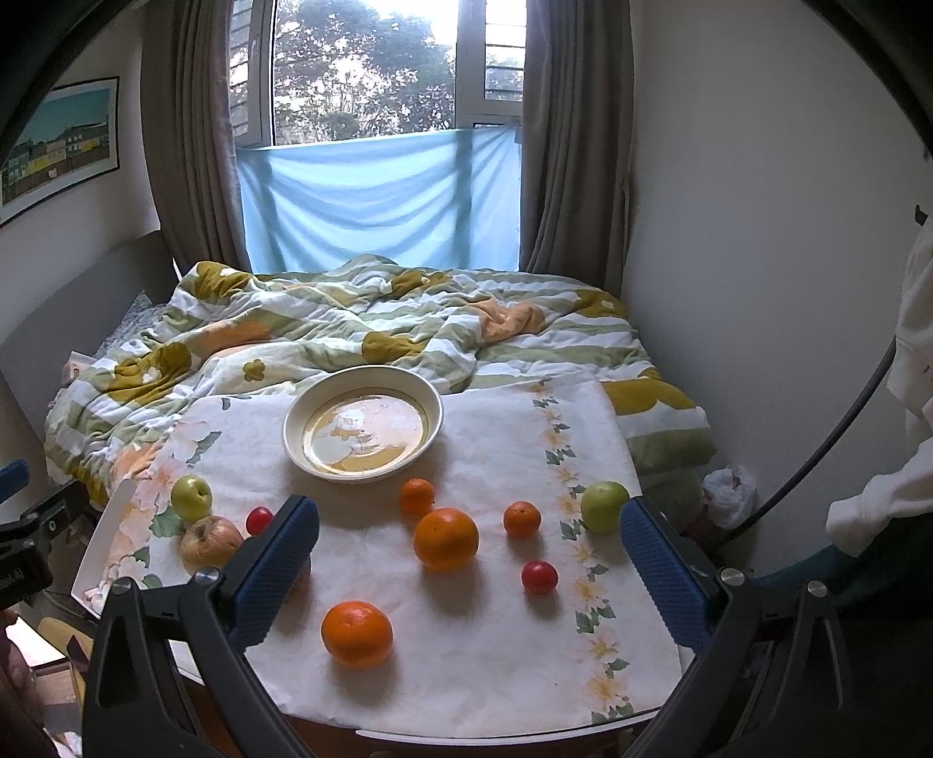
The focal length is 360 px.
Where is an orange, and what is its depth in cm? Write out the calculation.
Location: (445, 535)
Endpoints: (413, 539), (479, 539)
Apparent size = 479 - 413 = 66 px
Physical size ~ 5.7 cm
Depth = focal length * physical size / apparent size = 360 * 5.7 / 66 = 31.1 cm
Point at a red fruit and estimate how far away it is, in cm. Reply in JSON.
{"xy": [539, 577], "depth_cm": 27.7}
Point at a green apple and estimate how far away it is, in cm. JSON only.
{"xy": [604, 498], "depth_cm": 31.5}
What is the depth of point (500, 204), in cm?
143.7
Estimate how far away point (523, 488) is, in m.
0.38
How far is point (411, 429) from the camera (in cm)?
43.8
